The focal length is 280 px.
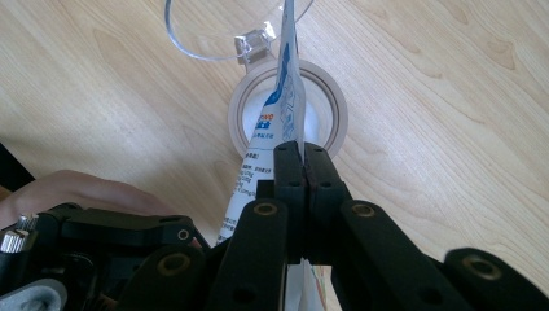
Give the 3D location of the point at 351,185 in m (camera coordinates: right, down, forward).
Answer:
(0.077, 0.030, 0.279)

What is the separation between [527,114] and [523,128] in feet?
0.049

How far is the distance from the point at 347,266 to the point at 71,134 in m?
0.296

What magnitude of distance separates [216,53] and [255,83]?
11.3 cm

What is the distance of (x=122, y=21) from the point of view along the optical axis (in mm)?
271

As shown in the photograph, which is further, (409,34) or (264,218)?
(409,34)

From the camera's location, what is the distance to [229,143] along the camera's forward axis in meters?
0.275

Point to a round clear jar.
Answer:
[323,110]

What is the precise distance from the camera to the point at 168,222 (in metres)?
0.134

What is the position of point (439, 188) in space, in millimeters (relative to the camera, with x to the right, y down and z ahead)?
(167, 34, 282)

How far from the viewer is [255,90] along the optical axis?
0.187 meters

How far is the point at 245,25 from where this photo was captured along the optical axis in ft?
0.904

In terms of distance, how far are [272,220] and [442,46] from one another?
0.985ft

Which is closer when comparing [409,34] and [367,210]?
[367,210]

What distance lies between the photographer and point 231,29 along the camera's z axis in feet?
0.903

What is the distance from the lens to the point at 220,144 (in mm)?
274

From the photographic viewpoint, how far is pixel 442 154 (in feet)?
0.927
